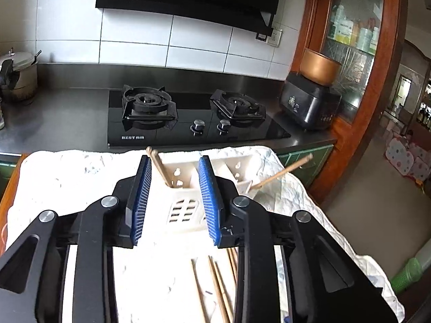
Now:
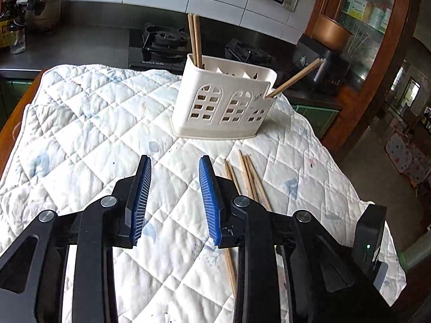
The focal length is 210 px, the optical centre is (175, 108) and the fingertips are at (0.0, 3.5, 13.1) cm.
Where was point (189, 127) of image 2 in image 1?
[169, 230]
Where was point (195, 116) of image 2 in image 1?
[173, 221]
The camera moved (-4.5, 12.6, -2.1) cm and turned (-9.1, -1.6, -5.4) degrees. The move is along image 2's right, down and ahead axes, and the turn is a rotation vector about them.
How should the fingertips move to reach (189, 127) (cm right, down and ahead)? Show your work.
Same point in image 1: (169, 230)
Lens distortion: too large to triangulate
Depth ≈ 38.8 cm
Right of the camera ≈ 2.7 cm
Down from the camera ≈ 3.4 cm
Offset = (right, down, depth) - fingertips = (2.7, 3.4, 38.8) - (0.0, 3.5, 13.1) = (2.7, -0.1, 25.7) cm
If I closed now, would that point be between the fingertips? no
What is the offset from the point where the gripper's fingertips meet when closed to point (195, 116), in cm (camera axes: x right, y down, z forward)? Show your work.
Same point in image 1: (173, 221)
Lens distortion: too large to triangulate
Depth ≈ 37.6 cm
Right of the camera = (x - centre x) * depth / focal length = (195 - 175) * 37.6 / 210 = 3.6 cm
Down from the camera = (y - centre y) * depth / focal length = (116 - 108) * 37.6 / 210 = 1.4 cm
Offset = (right, down, depth) - fingertips = (3.6, 1.4, 37.6) - (0.0, 3.5, 13.1) = (3.6, -2.1, 24.5) cm
If I closed now, would that point be between the fingertips? no
